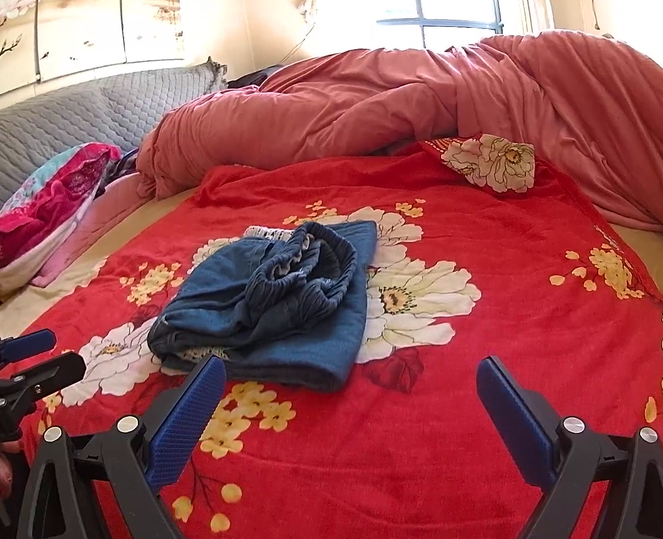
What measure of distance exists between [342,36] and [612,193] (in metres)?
2.77

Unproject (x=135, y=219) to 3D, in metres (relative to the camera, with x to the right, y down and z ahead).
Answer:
(-0.569, -0.144, 0.762)

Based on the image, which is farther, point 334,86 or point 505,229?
point 334,86

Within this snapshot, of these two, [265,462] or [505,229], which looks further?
[505,229]

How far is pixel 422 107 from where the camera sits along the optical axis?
50.2 centimetres

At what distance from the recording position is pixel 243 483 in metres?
0.14

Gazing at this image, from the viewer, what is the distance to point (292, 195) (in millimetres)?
572

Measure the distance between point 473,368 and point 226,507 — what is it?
0.18m

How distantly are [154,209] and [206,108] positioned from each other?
318 mm

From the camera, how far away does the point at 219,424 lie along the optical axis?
7.18 inches

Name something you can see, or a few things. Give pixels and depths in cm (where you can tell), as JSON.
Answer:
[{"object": "pants", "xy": [273, 308], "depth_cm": 23.2}, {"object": "grey quilted headboard", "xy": [50, 126]}]

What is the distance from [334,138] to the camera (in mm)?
590

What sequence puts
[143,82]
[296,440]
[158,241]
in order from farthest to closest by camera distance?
[143,82]
[158,241]
[296,440]

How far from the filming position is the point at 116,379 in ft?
0.74

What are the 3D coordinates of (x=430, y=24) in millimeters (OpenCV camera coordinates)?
(1021, -2679, 2473)

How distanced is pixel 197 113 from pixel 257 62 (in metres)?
2.44

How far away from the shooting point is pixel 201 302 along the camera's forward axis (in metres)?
0.24

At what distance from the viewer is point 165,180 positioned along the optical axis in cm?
82.9
